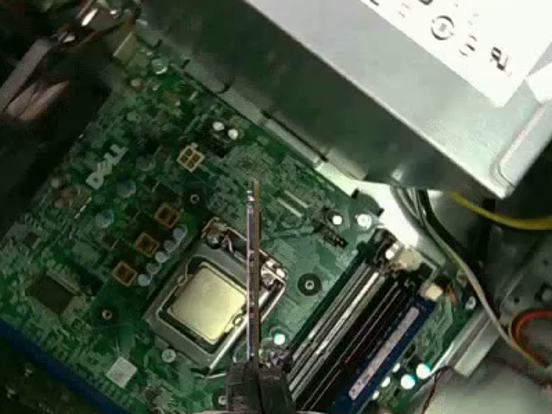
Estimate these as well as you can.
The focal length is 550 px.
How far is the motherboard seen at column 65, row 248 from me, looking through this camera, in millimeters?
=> It's 276 mm away.
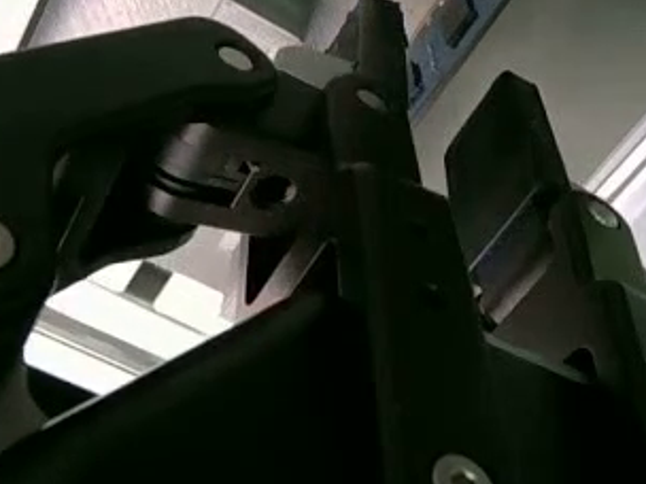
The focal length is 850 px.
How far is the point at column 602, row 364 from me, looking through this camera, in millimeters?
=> It's 95 mm away.
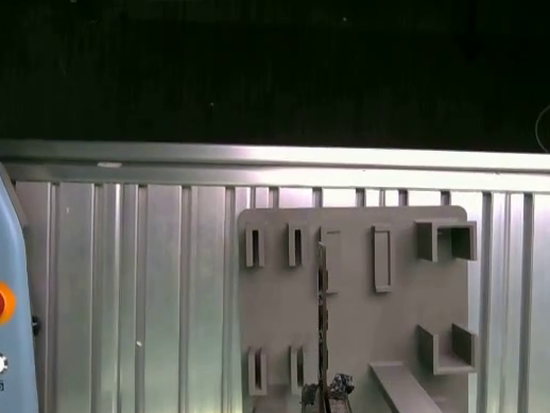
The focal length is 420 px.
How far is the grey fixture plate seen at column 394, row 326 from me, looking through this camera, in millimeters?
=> It's 369 mm away.
